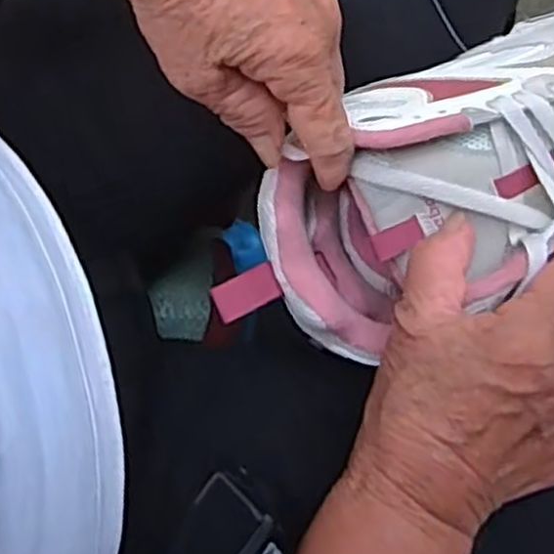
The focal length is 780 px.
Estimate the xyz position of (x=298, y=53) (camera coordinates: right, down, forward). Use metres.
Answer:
(0.008, -0.081, 0.270)

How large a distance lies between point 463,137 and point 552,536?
18.7cm

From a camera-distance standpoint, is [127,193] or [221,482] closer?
[221,482]

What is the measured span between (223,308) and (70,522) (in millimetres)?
96

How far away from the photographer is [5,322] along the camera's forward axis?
305 millimetres

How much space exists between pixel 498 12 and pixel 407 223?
130 millimetres

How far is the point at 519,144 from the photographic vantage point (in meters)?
0.320

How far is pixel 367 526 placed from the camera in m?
0.291

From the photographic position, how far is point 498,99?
313mm

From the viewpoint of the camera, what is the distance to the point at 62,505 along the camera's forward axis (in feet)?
1.042

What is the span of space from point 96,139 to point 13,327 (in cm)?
11.8

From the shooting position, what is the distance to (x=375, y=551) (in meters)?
0.288

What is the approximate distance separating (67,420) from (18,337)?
37 mm

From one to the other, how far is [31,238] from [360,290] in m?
0.152

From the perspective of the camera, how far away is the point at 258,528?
0.297 m

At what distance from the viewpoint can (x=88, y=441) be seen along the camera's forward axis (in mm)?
323

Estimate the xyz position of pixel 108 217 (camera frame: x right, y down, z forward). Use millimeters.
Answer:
(-84, -32, 398)

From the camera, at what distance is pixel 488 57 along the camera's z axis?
0.346m

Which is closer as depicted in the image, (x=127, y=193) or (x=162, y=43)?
(x=162, y=43)

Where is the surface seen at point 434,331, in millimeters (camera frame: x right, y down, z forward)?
(59, 18, 299)
